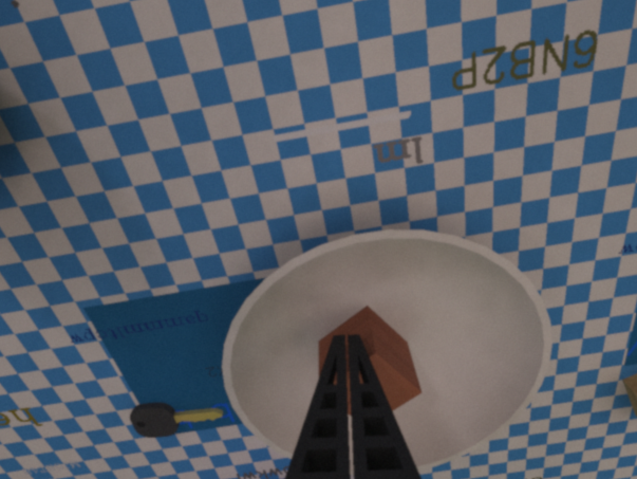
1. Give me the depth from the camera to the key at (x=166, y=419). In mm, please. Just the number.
191
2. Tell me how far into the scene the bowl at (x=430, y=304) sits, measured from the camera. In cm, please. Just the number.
15.9
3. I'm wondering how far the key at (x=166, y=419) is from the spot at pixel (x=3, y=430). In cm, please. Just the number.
8.2
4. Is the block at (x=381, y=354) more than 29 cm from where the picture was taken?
no
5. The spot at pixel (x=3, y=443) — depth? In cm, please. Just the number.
20.4
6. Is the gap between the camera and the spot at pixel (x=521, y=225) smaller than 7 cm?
no
